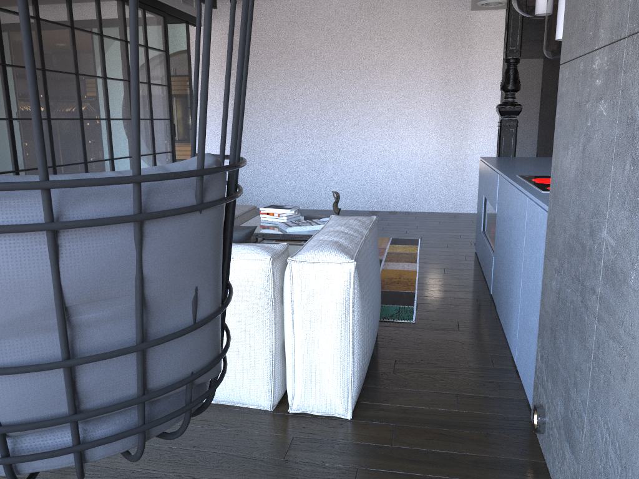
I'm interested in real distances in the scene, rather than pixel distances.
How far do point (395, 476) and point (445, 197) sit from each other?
5551 mm

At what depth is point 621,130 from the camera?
1.27m

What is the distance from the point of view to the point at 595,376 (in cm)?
139

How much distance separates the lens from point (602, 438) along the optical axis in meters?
1.32

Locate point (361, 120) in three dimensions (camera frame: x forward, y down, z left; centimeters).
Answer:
(705, -157, -54)

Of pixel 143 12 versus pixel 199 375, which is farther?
pixel 143 12

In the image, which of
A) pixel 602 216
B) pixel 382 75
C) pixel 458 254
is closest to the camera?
pixel 602 216

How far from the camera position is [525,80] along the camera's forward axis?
11965 mm

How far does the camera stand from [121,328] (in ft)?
2.87

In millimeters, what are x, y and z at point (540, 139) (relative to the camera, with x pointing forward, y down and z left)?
(11868, -2225, -4731)

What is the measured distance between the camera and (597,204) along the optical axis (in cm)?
143

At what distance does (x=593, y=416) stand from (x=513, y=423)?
0.81 meters

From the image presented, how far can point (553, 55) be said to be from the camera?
2.77 metres

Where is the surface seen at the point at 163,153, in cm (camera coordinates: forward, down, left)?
(631, -102, 178)

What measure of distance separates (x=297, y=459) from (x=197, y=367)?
1.09 metres

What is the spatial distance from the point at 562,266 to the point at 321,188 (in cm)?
568

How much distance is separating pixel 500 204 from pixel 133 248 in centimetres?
296

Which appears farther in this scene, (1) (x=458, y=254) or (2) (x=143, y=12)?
(2) (x=143, y=12)

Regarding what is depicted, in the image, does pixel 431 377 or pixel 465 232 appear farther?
pixel 465 232

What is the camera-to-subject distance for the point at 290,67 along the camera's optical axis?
7077mm

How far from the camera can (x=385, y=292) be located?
12.4ft

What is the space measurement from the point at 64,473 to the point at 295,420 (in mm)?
838

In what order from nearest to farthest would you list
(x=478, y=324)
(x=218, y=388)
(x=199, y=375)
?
(x=199, y=375) < (x=218, y=388) < (x=478, y=324)
